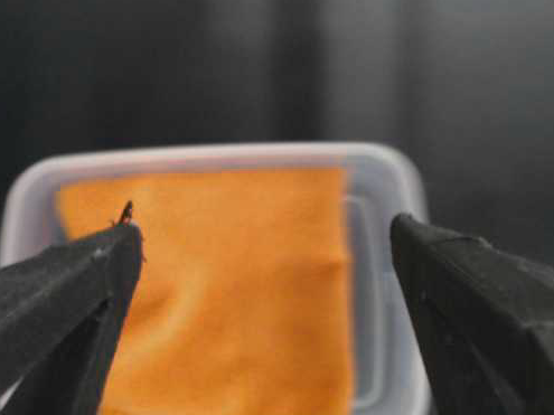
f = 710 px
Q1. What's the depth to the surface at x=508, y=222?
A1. approximately 0.414 m

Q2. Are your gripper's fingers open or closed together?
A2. Open, spread apart.

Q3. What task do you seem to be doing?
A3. I seem to be picking up a cloth from a container or placing it there.

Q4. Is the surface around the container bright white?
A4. No, it's dark, nearly black.

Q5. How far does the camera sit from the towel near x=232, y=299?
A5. approximately 0.391 m

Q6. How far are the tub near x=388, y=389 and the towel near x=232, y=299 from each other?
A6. approximately 0.101 m

